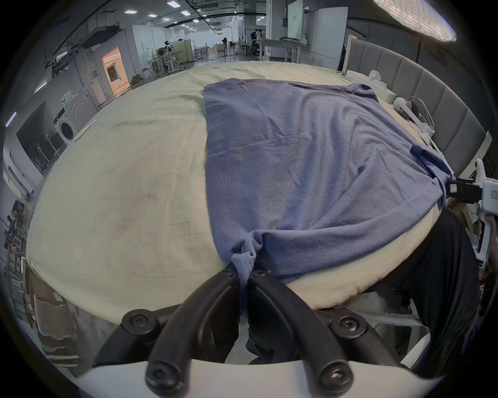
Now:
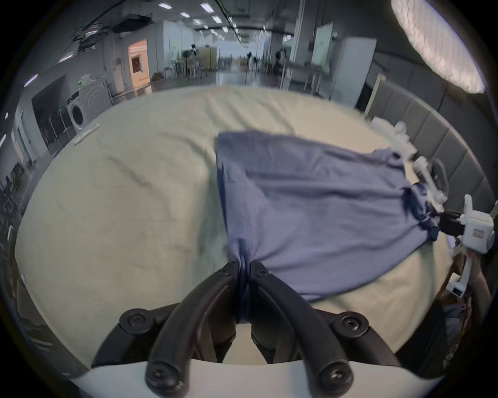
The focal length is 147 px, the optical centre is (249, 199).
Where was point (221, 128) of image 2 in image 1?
[206, 85]
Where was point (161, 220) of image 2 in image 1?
[166, 132]
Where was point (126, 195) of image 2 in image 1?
[136, 133]
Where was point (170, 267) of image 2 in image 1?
[172, 151]
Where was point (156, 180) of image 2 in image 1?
[160, 118]
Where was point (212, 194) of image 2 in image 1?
[203, 112]
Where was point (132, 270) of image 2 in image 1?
[140, 165]
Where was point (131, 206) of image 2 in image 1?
[141, 135]
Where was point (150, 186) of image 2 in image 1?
[155, 122]
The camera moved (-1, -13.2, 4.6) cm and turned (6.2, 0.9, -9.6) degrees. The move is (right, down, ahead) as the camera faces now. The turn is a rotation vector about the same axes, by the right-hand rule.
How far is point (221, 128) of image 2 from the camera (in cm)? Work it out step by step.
Match in image 1: (206, 85)
Lens distortion: too large to triangulate
Estimated depth ~ 29.6 cm
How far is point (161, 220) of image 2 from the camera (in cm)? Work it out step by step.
Match in image 1: (166, 132)
Lens distortion: too large to triangulate
Estimated depth ~ 15.9 cm
